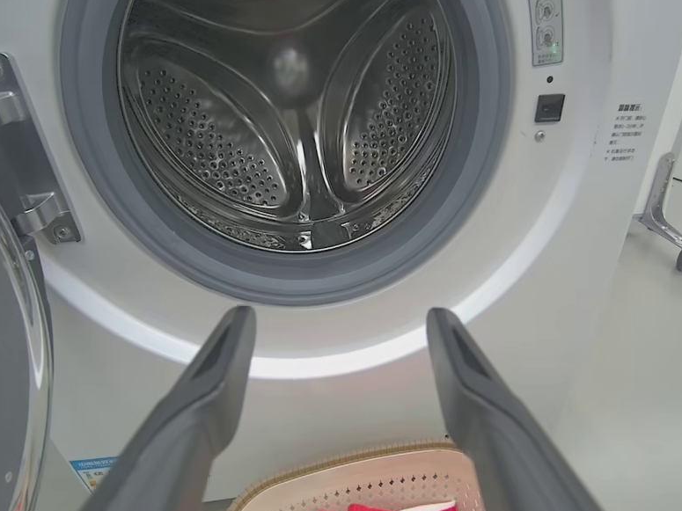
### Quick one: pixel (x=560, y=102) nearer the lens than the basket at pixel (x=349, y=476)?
yes

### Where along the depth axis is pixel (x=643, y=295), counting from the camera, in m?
It's 0.854 meters away.

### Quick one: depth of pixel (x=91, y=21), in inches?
That's 10.5 inches.

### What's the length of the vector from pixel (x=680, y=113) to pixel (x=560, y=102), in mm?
Approximately 823 millimeters.

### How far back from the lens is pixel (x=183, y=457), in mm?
I'd estimate 66 millimeters.

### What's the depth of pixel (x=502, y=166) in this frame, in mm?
Estimated at 346 millimeters.

